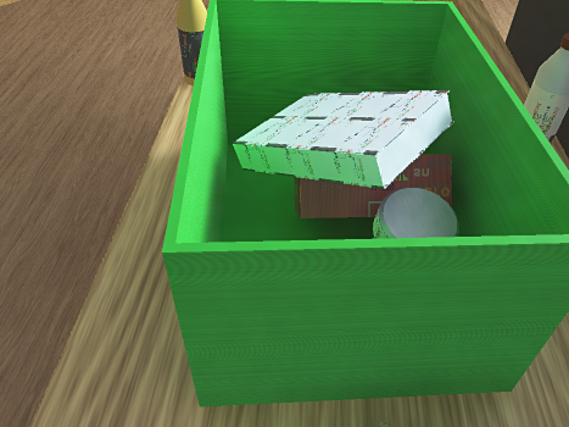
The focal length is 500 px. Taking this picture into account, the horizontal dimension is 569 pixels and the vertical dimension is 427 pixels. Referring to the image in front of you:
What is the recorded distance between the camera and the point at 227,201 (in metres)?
0.66

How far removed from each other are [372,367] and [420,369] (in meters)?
0.04

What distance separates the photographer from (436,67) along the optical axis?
643 mm

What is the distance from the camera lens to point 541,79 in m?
0.67

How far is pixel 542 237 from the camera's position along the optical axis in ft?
1.06

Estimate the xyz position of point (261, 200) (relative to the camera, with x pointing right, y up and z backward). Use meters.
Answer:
(-0.030, 0.017, -0.659)

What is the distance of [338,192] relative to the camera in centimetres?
54.7

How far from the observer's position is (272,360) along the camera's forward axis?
41.5 cm

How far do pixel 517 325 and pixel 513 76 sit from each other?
671mm

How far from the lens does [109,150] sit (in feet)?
5.76

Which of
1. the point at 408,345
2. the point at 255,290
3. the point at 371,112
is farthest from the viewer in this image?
the point at 371,112

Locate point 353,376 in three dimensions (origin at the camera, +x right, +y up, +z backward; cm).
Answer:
(6.2, -14.4, -44.1)

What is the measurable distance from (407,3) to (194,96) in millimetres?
321

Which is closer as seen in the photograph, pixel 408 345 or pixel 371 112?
pixel 408 345

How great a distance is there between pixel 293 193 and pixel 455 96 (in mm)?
241

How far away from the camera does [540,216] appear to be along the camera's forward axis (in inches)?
15.88
